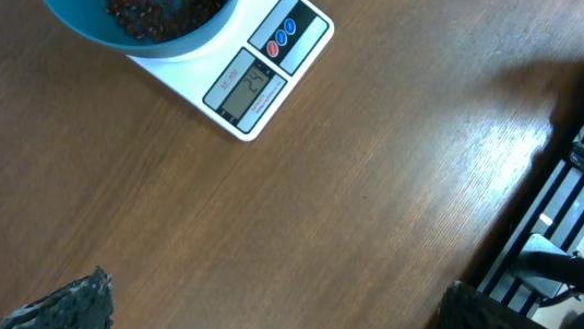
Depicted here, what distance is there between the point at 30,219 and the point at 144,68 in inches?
7.35

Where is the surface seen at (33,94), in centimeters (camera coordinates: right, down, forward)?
(-26.3, -7.1, 35.2)

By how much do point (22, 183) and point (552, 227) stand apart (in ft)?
1.737

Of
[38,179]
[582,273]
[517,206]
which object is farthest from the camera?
[517,206]

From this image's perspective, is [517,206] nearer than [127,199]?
No

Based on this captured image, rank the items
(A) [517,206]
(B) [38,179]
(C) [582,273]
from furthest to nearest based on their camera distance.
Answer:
1. (A) [517,206]
2. (B) [38,179]
3. (C) [582,273]

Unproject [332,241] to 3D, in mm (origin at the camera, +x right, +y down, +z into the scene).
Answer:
(40, 77, 355)

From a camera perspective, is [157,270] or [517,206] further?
[517,206]

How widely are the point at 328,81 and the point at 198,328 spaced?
0.280 m

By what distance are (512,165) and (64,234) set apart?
46.2cm

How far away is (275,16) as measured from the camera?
35.4 cm

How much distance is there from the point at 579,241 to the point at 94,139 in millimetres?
495

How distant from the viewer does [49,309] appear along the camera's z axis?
0.070 metres

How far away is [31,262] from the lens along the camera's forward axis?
0.333m

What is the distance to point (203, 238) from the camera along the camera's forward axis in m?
0.347

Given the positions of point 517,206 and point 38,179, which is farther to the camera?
point 517,206

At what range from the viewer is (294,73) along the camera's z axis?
35.6 cm

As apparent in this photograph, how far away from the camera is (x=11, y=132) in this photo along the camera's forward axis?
34.6 cm

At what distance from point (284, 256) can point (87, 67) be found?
10.95 inches

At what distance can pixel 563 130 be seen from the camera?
1.260ft

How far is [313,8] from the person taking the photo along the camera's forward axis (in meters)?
0.361

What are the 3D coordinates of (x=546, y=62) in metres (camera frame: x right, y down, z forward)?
(0.276, -0.110, 0.391)

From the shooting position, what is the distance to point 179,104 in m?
0.360
